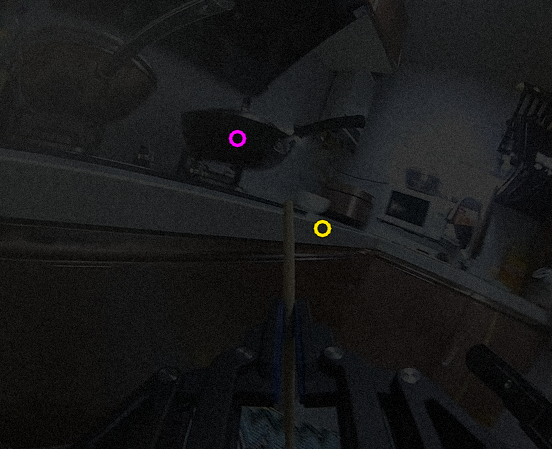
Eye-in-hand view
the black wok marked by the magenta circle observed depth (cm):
52.5
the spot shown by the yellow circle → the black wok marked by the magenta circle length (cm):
27.2
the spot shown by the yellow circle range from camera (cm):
47.8
